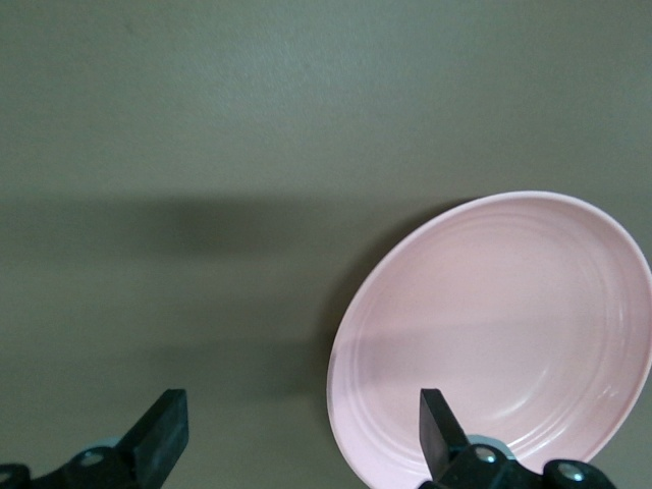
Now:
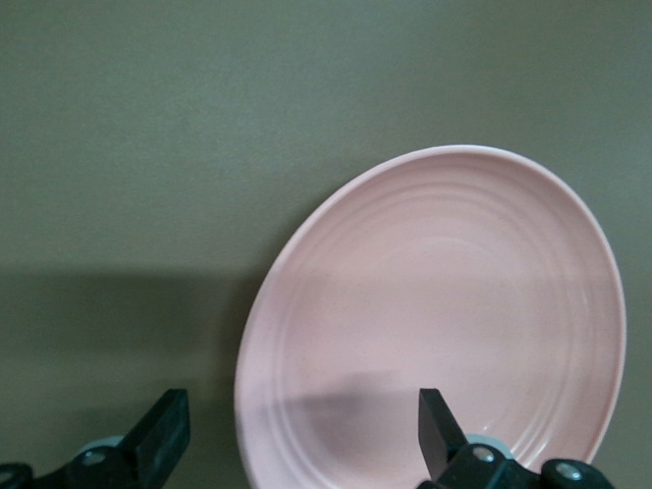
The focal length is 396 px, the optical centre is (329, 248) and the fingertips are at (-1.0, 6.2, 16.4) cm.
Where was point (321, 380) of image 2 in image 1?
[388, 349]
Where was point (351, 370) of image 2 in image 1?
[409, 347]
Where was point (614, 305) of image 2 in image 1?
[647, 330]
